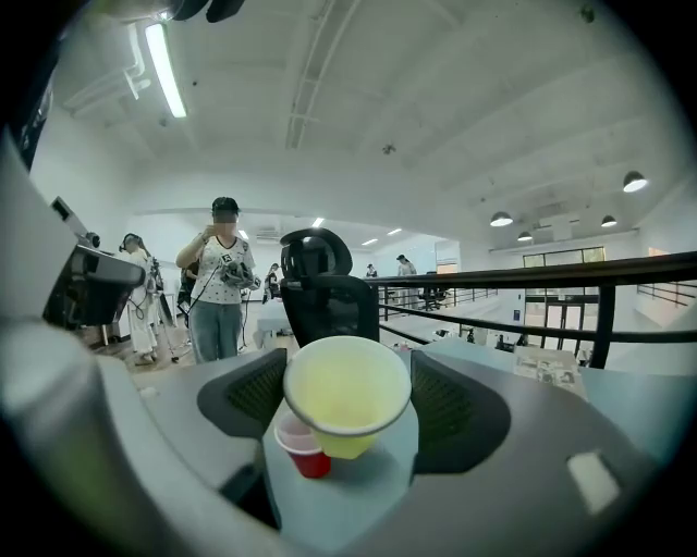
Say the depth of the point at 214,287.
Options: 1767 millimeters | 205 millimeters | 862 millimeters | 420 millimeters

862 millimeters

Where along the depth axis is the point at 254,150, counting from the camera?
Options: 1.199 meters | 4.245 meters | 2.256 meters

2.256 meters

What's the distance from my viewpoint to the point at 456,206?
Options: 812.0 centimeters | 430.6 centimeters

430.6 centimeters

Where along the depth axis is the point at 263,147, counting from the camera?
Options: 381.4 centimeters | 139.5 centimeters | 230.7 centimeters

230.7 centimeters

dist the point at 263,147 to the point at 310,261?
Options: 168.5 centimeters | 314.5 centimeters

314.5 centimeters

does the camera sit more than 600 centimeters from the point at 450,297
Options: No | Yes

No

